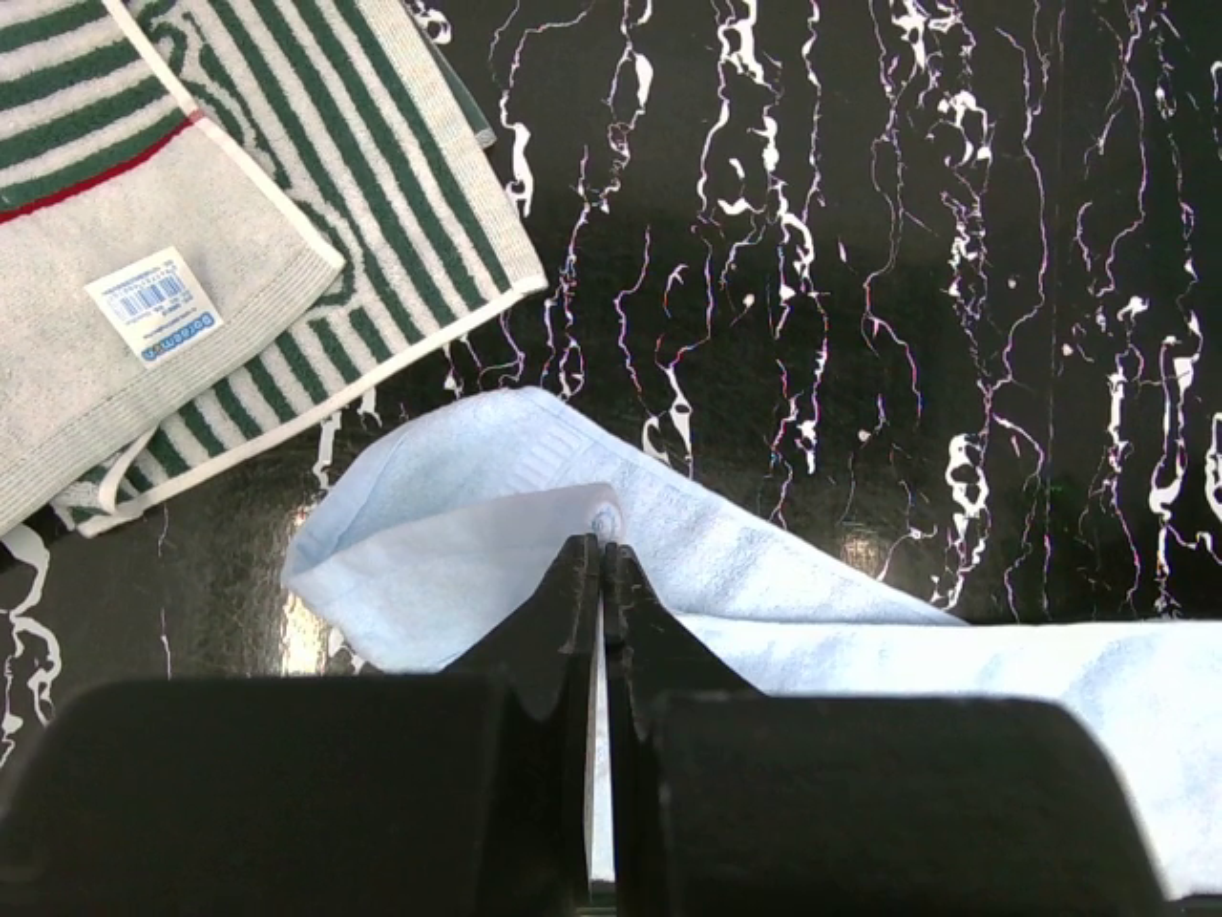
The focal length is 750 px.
Looking at the picture, what's the actual width of the white label?
(A) 35 mm
(B) 18 mm

A

